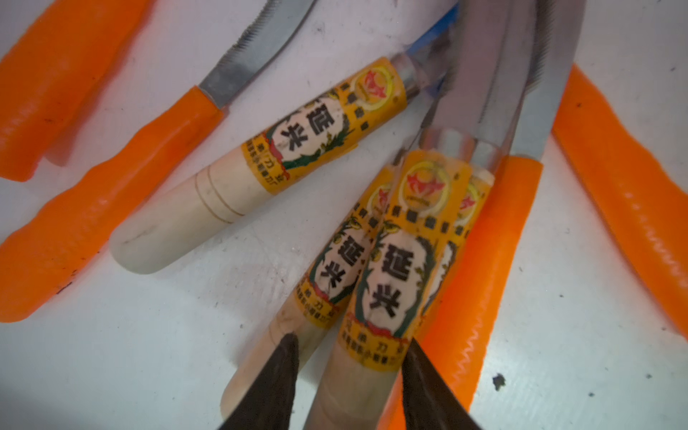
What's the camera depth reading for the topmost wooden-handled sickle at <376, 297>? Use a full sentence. The topmost wooden-handled sickle at <376, 297> lies at roughly 7.7 cm from the camera.
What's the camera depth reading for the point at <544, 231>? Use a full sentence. The point at <544, 231> lies at roughly 10.5 cm from the camera.
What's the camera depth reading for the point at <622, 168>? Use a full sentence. The point at <622, 168> lies at roughly 9.2 cm from the camera.
